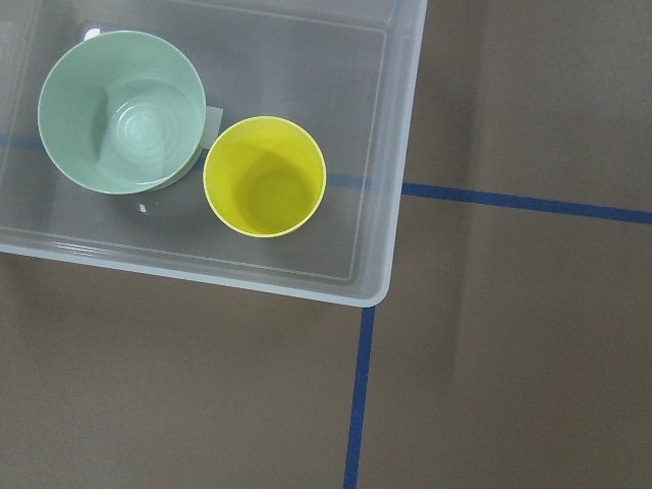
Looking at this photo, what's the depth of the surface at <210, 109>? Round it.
38 cm
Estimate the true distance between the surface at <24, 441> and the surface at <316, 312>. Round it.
24 cm
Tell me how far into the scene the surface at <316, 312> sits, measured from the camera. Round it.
37 cm
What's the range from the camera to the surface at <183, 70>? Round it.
35 cm
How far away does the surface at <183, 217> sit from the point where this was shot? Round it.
37 cm
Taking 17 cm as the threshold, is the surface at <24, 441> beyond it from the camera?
yes
